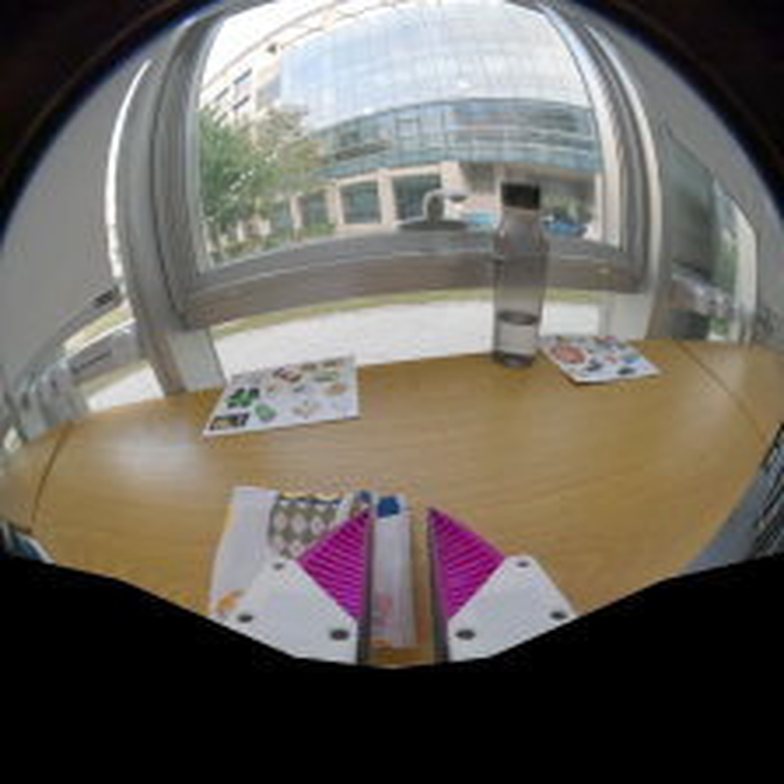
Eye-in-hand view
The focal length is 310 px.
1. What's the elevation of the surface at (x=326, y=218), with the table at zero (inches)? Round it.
8 in
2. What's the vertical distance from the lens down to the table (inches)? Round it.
9 in
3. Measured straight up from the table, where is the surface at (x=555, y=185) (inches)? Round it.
11 in
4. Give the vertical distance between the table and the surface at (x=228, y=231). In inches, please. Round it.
9 in
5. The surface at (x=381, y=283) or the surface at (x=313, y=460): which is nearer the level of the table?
The surface at (x=313, y=460)
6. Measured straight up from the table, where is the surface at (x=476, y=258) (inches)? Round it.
5 in
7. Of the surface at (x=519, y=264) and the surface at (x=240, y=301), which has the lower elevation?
The surface at (x=240, y=301)
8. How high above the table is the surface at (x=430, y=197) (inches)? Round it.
9 in
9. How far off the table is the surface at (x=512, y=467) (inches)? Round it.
0 in
